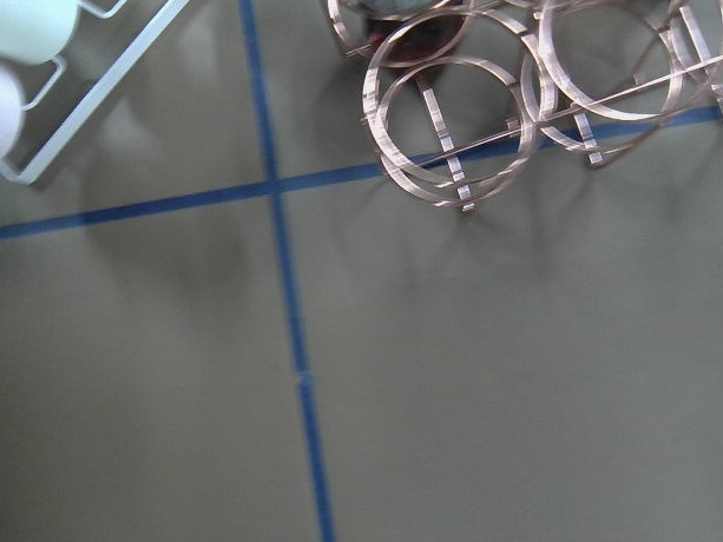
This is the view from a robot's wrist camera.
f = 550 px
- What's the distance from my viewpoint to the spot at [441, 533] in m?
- 0.367 m.
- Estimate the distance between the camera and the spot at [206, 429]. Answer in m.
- 0.389 m.
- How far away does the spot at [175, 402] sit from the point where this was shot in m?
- 0.393 m.
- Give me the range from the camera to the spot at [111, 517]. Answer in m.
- 0.395 m.
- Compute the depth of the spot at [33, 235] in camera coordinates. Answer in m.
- 0.412 m.
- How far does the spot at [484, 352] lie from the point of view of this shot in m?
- 0.368 m.
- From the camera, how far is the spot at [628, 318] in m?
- 0.358 m.
